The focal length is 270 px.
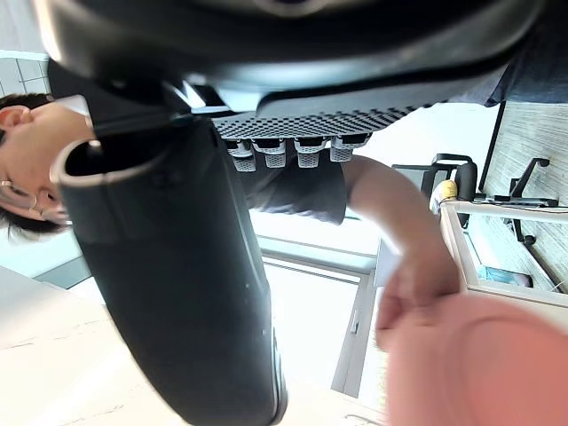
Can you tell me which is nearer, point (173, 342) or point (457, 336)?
point (173, 342)

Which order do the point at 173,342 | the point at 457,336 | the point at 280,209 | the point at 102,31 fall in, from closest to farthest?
the point at 102,31 < the point at 173,342 < the point at 457,336 < the point at 280,209

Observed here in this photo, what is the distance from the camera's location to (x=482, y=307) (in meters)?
0.189

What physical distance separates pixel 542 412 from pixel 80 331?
1503mm

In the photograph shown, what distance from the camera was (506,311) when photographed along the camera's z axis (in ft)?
0.578

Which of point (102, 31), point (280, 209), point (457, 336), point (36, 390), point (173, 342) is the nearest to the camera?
point (102, 31)

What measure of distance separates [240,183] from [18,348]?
5.189 ft

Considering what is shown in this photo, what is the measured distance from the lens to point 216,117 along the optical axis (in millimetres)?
67

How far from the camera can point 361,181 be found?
1.522 ft

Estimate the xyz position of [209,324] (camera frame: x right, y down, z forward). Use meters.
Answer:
(-0.018, 0.023, 0.058)

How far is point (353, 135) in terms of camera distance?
0.114 m

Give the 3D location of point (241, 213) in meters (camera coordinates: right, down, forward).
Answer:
(-0.012, -0.001, 0.065)

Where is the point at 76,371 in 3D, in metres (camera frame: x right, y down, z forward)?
(-0.804, 0.571, 0.998)

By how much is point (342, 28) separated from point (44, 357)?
1.516 metres

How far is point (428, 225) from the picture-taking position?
0.366 meters

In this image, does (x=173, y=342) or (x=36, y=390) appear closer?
(x=173, y=342)

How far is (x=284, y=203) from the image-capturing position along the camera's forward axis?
470mm

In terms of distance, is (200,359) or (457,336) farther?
(457,336)

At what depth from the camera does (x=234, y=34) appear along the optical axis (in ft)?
0.127

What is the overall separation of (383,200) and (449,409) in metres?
0.310

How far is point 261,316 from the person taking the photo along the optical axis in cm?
6.9
